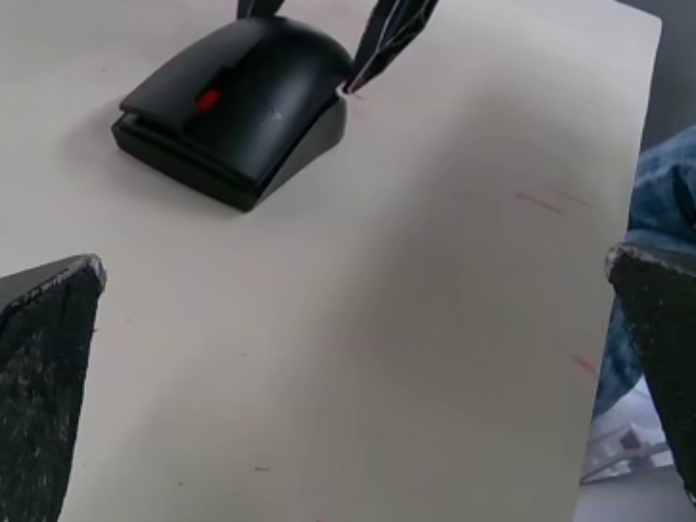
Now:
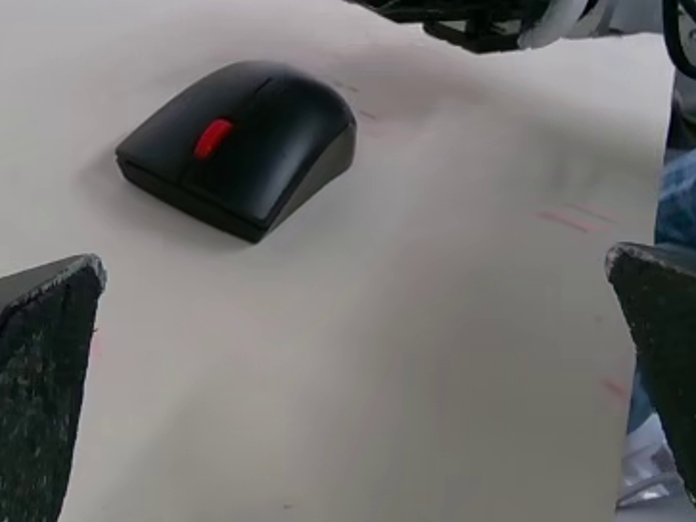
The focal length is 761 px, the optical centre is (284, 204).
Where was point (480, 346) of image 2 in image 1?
[456, 323]
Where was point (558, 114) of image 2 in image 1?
[539, 98]
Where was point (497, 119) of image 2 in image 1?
[479, 102]
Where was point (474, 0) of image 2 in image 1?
moved
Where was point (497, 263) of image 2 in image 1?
[475, 243]
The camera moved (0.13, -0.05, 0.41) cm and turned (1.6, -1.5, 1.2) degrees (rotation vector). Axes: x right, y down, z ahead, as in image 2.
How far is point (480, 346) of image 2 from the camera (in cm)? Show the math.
Same point in image 1: (456, 323)
Lens distortion: small
Without the rotation = (456, 323) rotated by (-1.6, 1.5, -1.2) degrees = (481, 342)
Disparity in y = 342 - 346 = -4 px, too small to triangulate
Depth: about 22.5 cm
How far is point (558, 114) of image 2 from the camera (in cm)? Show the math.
Same point in image 1: (539, 98)
Lens distortion: small
Without the rotation = (539, 98) rotated by (-1.6, 1.5, -1.2) degrees = (558, 113)
Disparity in y = 113 - 114 = -1 px, too small to triangulate
Depth: about 41.6 cm
